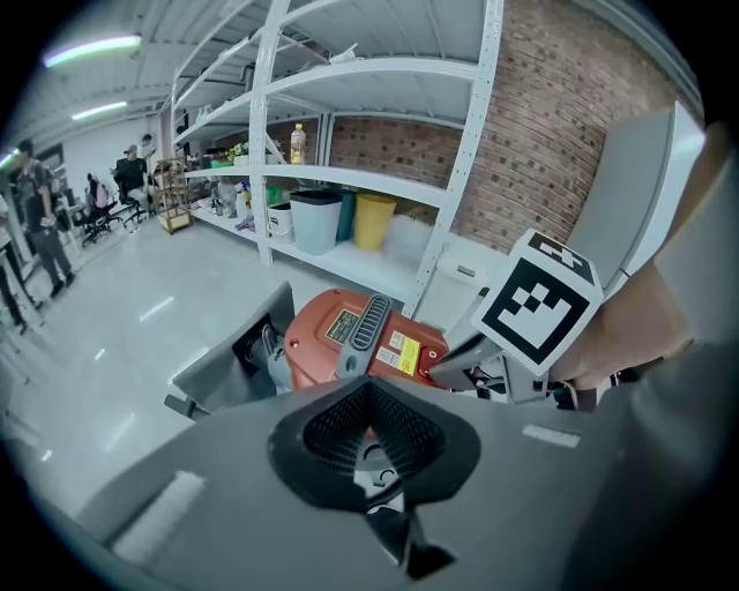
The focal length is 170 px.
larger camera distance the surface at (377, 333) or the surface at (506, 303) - The surface at (377, 333).
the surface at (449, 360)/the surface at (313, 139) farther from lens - The surface at (313, 139).
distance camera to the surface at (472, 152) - 14.7 inches.
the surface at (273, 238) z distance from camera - 37.2 inches.
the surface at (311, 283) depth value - 39.3 inches.
